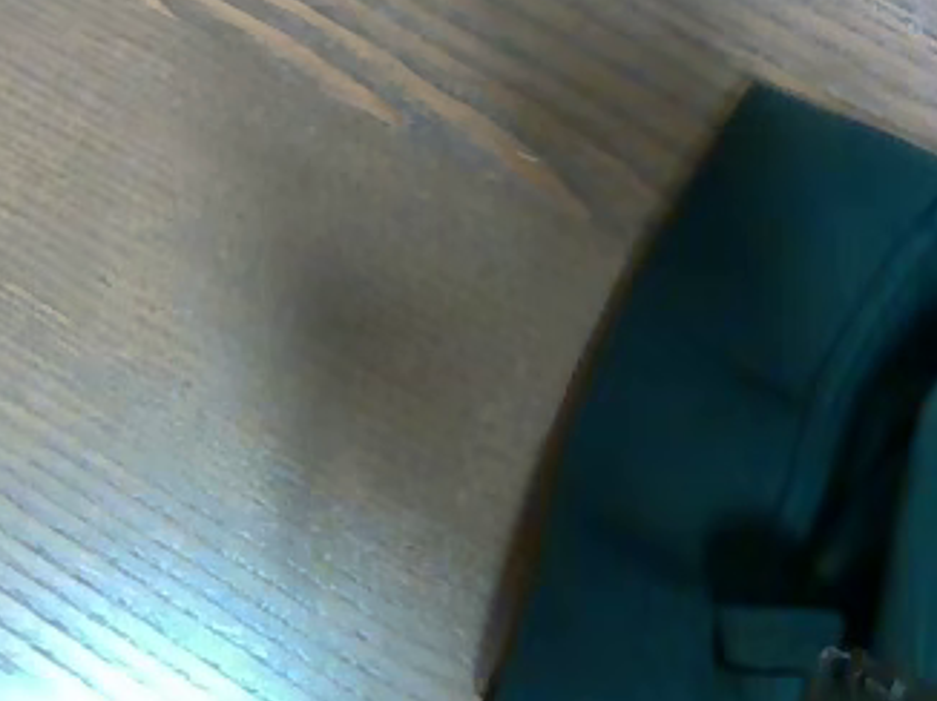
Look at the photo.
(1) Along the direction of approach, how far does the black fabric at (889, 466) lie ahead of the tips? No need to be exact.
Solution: 0.13 meters.
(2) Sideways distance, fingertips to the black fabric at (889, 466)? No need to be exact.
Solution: 0.14 meters to the right.
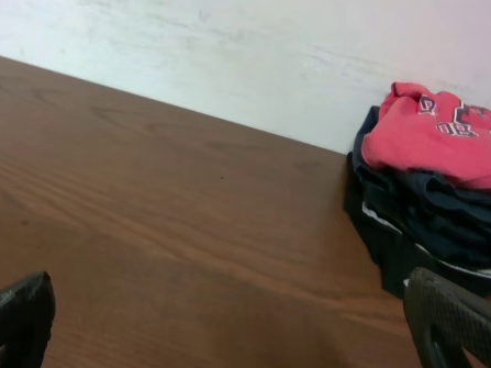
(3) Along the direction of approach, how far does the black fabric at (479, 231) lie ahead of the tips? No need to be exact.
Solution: 0.21 meters.
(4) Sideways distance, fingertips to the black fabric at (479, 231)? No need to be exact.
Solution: 0.24 meters to the right.
